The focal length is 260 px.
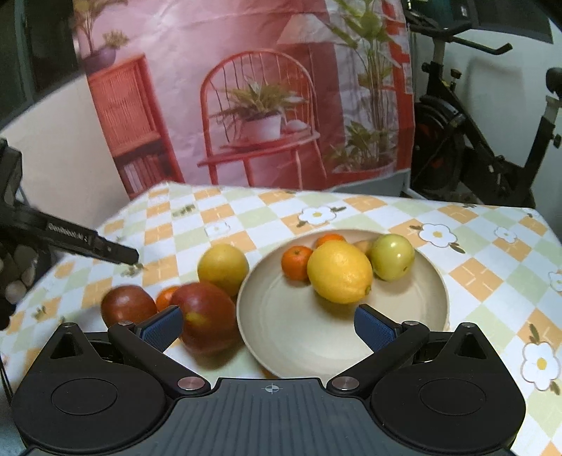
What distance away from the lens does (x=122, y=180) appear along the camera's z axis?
78.8cm

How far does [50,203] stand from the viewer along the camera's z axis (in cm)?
95.5

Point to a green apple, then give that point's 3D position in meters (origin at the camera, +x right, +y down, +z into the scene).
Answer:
[392, 257], at (0.115, 0.012, 0.226)

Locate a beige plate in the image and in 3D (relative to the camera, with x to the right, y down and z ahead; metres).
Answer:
(299, 337), at (0.027, 0.082, 0.223)

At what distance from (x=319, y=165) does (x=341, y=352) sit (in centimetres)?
89.9

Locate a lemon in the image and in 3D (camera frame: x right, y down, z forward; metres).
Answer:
(339, 272), at (0.059, 0.023, 0.214)

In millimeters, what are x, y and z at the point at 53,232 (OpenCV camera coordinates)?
(-180, -11, 164)

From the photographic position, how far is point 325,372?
7.47 inches

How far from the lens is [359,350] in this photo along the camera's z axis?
199 millimetres

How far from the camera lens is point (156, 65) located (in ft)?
2.044

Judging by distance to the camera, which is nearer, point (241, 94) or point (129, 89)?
point (129, 89)

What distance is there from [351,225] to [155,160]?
27.93 inches

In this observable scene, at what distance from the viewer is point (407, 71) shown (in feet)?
2.749

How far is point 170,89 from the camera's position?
68.4 cm

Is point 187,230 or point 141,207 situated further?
point 141,207

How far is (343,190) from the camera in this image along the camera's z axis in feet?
3.569

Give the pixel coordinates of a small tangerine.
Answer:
[167,296]

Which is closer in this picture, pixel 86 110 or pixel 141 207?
pixel 141 207

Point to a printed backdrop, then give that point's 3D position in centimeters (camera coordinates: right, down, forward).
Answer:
(263,105), at (-1.7, -47.9, 80.6)

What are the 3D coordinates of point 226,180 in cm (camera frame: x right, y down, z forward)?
(-15.3, -23.5, 92.2)

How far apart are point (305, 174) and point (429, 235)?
74.5 centimetres

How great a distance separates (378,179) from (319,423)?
4.013 feet
